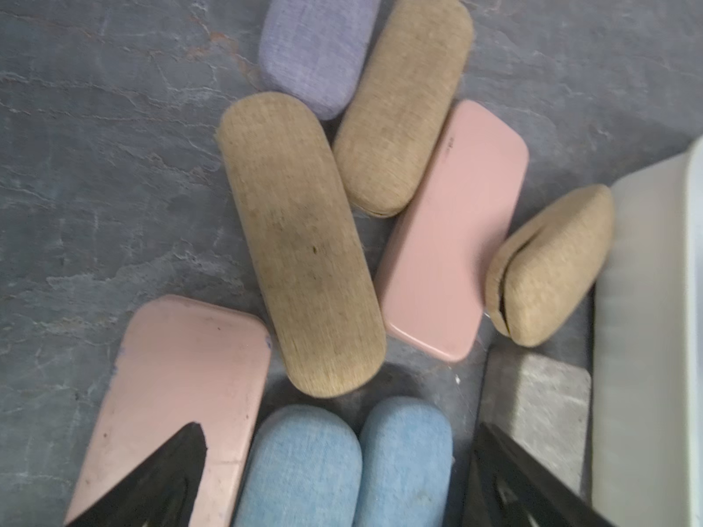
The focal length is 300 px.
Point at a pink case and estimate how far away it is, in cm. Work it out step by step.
Location: (451, 231)
Edge pixels: (412, 345), (491, 113)
Apparent size = sqrt((491 - 412)^2 + (345 - 113)^2) = 245 px
Real size ≈ 16.1 cm
Depth = focal length * real size / apparent size = 300 * 16.1 / 245 = 19.7 cm
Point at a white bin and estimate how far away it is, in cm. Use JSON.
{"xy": [679, 354], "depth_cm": 19.2}
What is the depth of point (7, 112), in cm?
15.2
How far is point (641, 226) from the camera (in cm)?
22.4
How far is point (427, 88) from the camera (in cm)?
18.6
